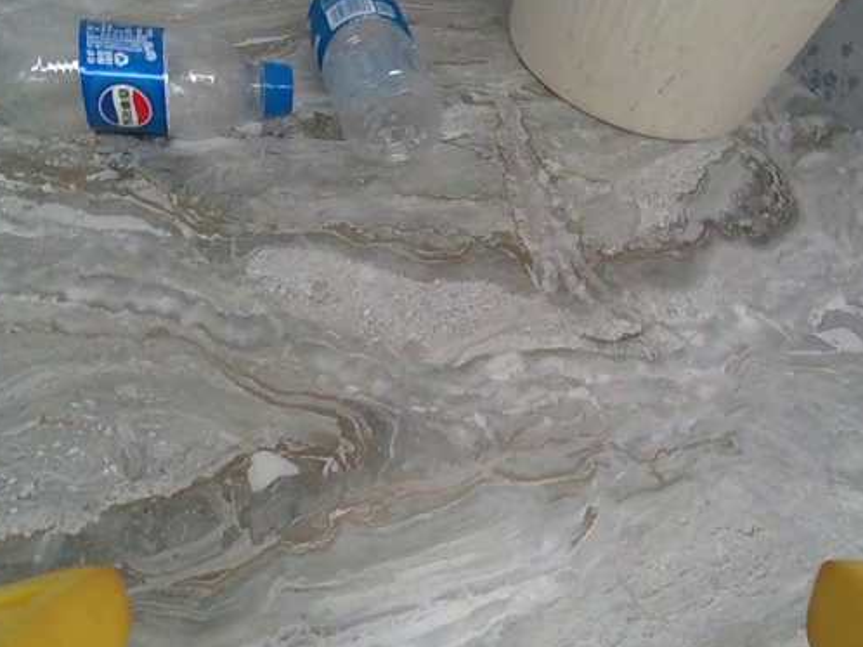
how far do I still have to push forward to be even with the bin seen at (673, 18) 41.8 centimeters
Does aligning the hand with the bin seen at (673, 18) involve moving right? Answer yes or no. Yes
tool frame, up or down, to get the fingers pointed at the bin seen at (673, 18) Up
